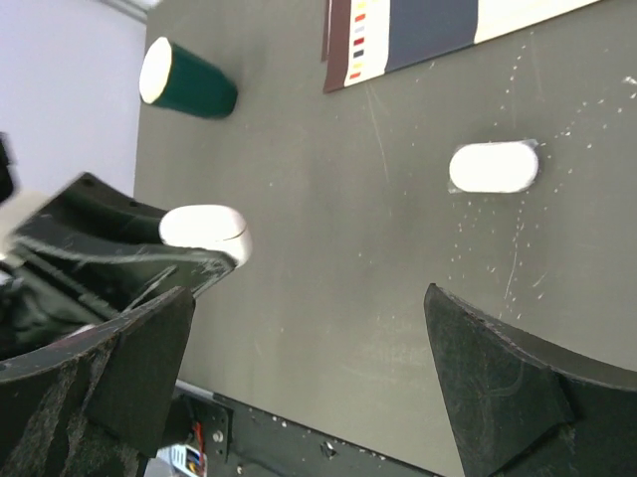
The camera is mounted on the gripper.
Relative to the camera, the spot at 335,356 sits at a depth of 0.42 metres.
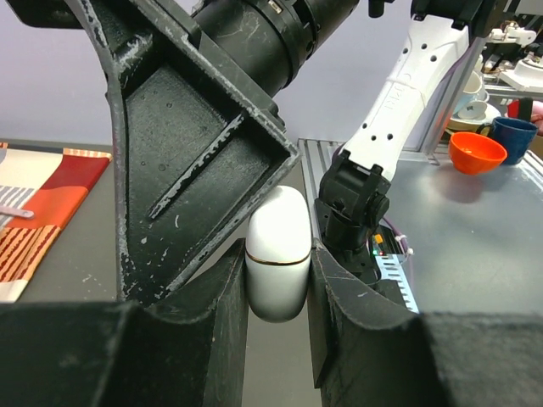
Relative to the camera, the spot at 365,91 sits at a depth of 0.69 metres.
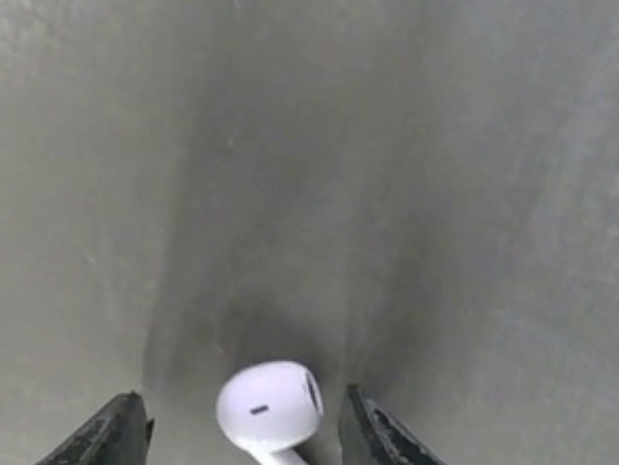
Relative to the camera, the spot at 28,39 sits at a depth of 0.14 metres.
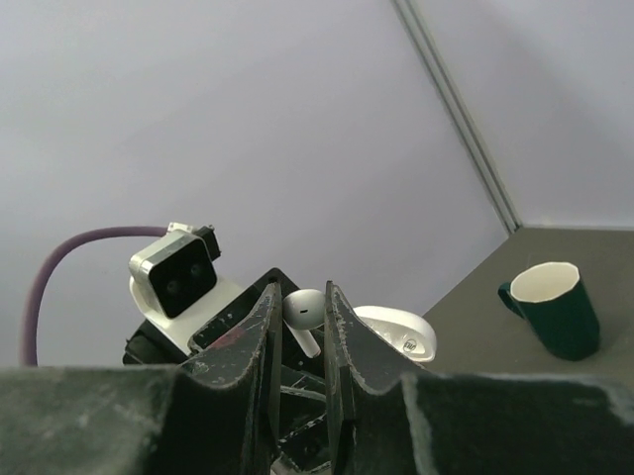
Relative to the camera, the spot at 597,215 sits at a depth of 0.73 metres.
